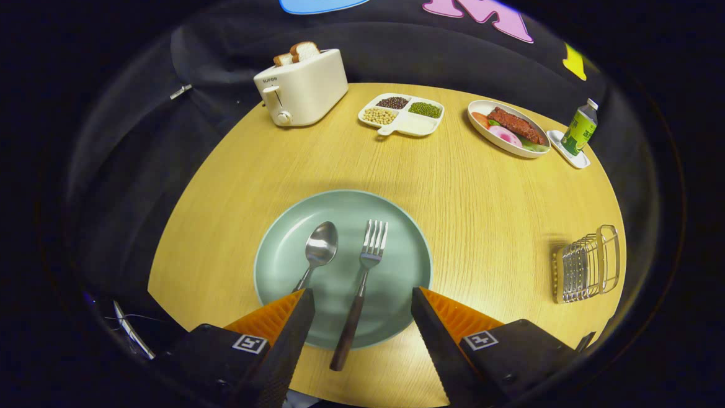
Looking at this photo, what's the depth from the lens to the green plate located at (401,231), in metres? around 0.233 m
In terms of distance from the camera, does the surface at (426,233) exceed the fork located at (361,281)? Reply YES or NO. YES
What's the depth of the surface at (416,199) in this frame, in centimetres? around 26.9 cm
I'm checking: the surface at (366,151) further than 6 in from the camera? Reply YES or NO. YES
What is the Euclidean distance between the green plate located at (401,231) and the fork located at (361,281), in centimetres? around 7.9 cm
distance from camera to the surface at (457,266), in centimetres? around 21.0 cm
